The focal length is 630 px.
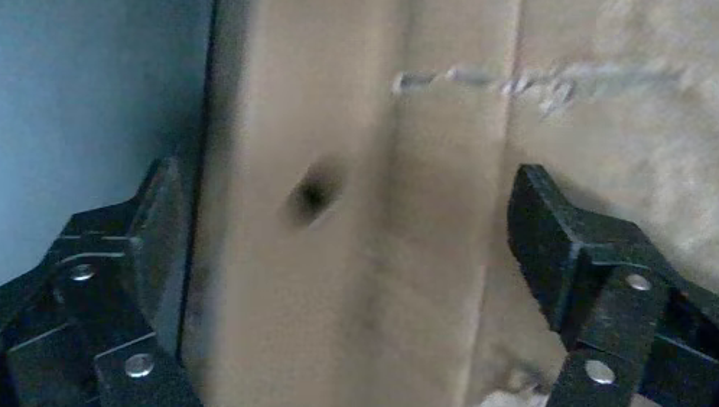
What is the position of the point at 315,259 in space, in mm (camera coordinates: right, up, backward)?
(-17, -21, -241)

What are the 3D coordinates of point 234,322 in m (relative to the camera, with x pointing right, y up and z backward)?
(-0.048, -0.045, -0.239)

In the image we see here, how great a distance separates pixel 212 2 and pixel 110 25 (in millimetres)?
40

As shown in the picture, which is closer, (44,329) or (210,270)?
(44,329)

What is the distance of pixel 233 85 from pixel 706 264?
0.537 feet

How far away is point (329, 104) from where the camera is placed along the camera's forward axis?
0.232 metres

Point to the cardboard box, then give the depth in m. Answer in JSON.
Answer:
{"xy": [344, 165], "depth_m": 0.235}

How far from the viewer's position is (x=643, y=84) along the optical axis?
0.144m

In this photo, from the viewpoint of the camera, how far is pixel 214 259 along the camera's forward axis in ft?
0.793

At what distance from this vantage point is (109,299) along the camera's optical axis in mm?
98

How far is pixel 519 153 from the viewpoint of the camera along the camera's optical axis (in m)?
0.173

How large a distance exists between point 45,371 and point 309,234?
0.476 feet

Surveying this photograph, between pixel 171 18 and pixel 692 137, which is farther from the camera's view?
pixel 171 18

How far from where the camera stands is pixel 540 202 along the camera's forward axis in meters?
0.142

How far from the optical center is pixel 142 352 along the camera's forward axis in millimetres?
87

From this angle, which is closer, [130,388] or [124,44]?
[130,388]

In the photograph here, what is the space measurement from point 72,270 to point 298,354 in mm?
149

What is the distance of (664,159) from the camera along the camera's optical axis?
14.0cm
